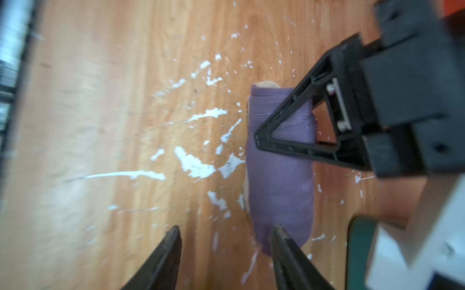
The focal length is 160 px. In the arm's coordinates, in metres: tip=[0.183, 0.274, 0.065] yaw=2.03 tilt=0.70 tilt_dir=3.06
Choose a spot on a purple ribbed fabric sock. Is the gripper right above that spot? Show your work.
Purple ribbed fabric sock: at (279, 163)
Spot straight below the gripper: (201, 209)
Error right in the image ≈ 0.049 m
Error up in the image ≈ 0.037 m
Image right, in the arm's axes = (cos(yaw), sin(yaw)) = (cos(2.03), sin(2.03)) = (-0.443, 0.896)
Image up, in the arm's axes = (-sin(yaw), cos(yaw)) = (-0.896, -0.443)
Move = error right × image right + error up × image up = 0.049 × (-0.443, 0.896) + 0.037 × (-0.896, -0.443) = (-0.055, 0.028) m
Target = tip + move = (0.183, 0.274) + (-0.055, 0.028) = (0.128, 0.302) m
Distance to move = √((-0.055)² + 0.028²) = 0.062 m
Lined up (within 0.02 m)? 0.062 ≥ 0.02, so no
